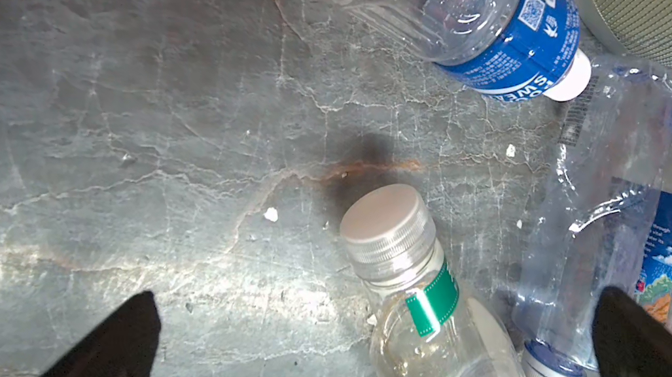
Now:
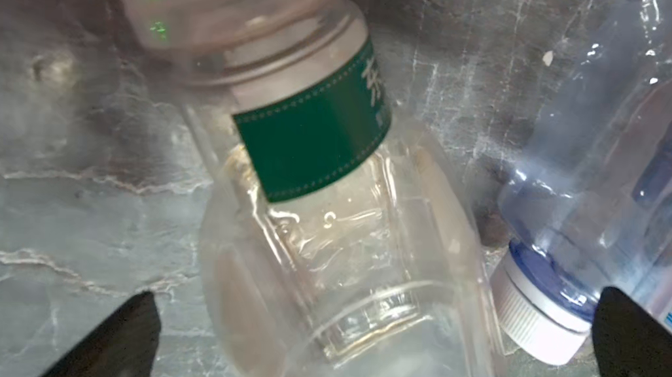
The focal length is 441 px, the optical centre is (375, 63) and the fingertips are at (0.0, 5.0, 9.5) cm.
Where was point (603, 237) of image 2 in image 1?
[576, 326]
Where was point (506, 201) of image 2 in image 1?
[516, 317]
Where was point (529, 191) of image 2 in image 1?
[528, 307]
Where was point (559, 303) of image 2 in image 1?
[560, 372]
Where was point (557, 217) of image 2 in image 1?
[544, 320]
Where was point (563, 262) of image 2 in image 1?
[555, 345]
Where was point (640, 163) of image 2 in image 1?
[586, 275]
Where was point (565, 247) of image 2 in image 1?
[553, 336]
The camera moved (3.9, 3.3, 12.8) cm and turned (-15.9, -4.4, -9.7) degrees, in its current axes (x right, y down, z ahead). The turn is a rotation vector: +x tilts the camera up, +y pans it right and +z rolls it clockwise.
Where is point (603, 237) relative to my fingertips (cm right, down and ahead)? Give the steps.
In image 1: (576, 326)
Lens distortion: small, but non-square pixels can throw off triangulation
Estimated depth ≈ 12.5 cm
Right of the camera ≈ 6.5 cm
Down from the camera ≈ 4.6 cm
Offset = (right, down, depth) - fingertips = (6.5, 4.6, 12.5) - (0.0, 5.0, 9.5) = (6.5, -0.4, 3.0) cm
Between the fingers? no
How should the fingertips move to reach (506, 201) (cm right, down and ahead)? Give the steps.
In image 1: (516, 317)
Lens distortion: small
Corrected for the turn = (516, 317) rotated by (15.9, 4.4, 9.7) degrees = (504, 198)
Parallax in y = 198 - 201 = -3 px, too small to triangulate
Estimated depth ≈ 14.8 cm
Right of the camera ≈ 4.4 cm
Down from the camera ≈ 4.4 cm
Offset = (right, down, depth) - fingertips = (4.4, 4.4, 14.8) - (0.0, 5.0, 9.5) = (4.4, -0.6, 5.3) cm
Between the fingers? no
